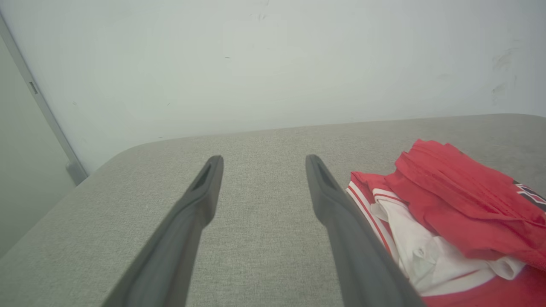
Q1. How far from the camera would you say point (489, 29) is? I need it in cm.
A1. 55.7

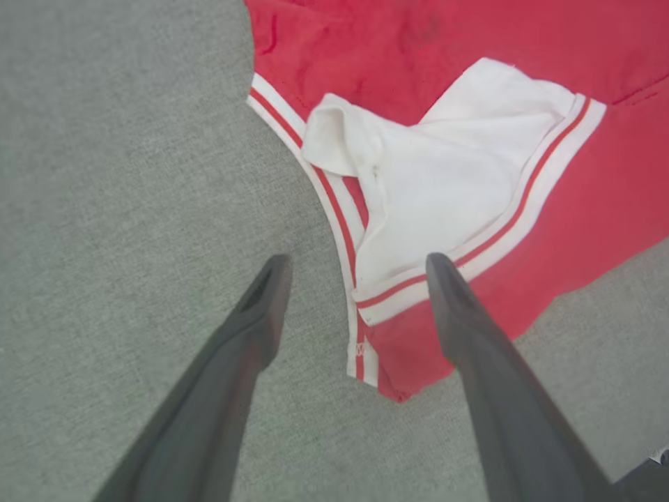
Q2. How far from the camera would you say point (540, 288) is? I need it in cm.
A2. 16.3

